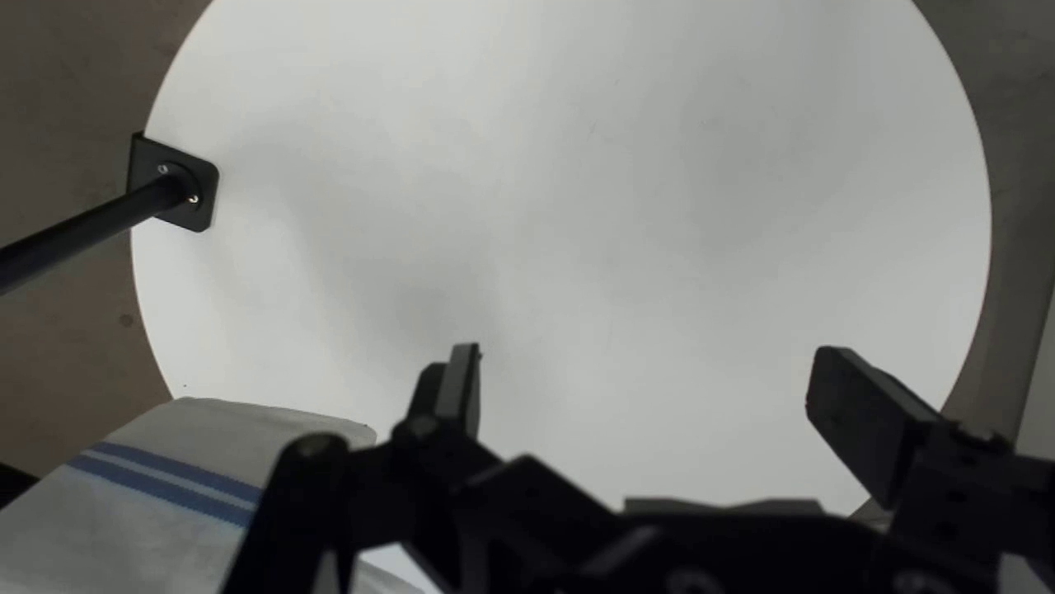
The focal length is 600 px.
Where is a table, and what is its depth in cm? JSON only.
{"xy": [644, 181], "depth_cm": 59.0}
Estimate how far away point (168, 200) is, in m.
0.605
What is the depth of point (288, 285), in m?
0.667
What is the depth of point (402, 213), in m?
0.625
